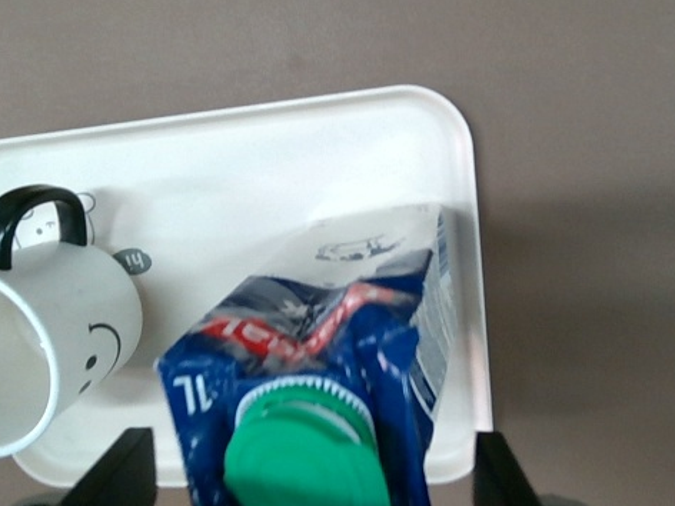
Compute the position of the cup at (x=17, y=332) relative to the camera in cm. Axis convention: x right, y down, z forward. (-19.4, 5.0, 31.4)
